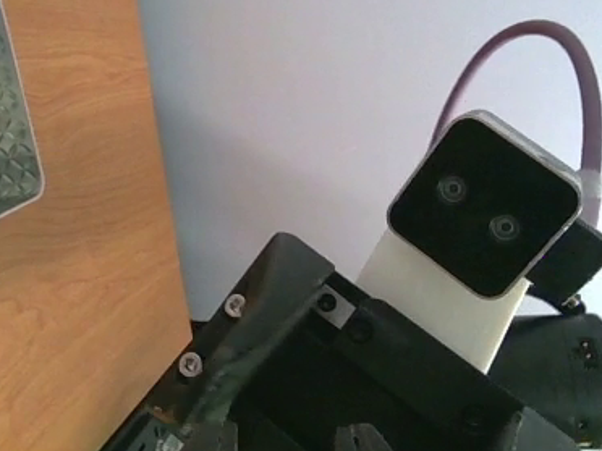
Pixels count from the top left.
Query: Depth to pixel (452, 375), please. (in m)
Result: 0.179 m
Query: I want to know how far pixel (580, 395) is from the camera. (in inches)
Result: 9.8 in
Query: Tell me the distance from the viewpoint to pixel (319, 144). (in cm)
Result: 75.7 cm
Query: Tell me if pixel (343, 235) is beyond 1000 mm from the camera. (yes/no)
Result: no
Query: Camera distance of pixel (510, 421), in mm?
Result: 166 mm
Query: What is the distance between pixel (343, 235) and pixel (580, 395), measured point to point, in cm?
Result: 53.6 cm
